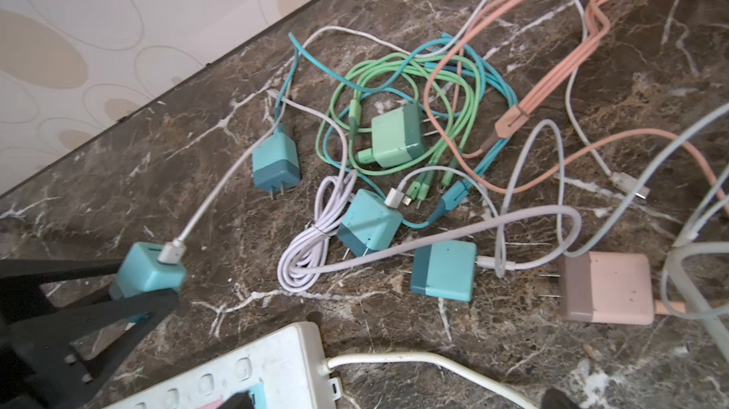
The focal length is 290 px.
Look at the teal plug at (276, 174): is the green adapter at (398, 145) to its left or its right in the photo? Right.
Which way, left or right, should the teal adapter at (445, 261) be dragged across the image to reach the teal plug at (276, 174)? Left.
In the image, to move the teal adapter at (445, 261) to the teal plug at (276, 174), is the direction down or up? Up.
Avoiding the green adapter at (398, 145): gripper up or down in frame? Down.
